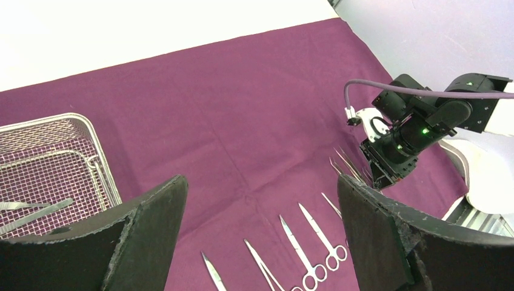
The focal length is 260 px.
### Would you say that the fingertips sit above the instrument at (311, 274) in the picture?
Yes.

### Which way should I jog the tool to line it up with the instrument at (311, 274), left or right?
right

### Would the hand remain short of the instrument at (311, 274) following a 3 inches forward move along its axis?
No.

